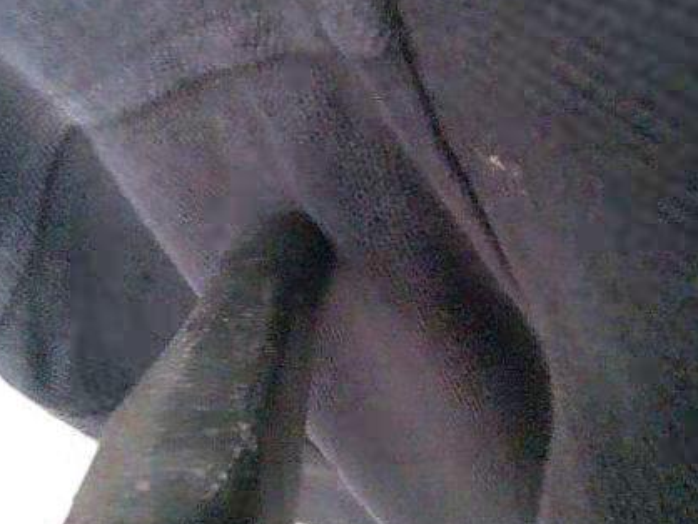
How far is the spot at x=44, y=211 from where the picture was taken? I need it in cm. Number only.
12.7
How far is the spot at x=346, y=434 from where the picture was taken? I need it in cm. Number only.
13.4
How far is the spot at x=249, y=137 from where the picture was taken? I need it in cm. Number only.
8.9
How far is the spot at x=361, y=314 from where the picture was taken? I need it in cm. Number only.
10.6
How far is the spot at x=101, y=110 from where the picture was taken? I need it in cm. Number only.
9.7
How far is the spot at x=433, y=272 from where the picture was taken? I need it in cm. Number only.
9.3
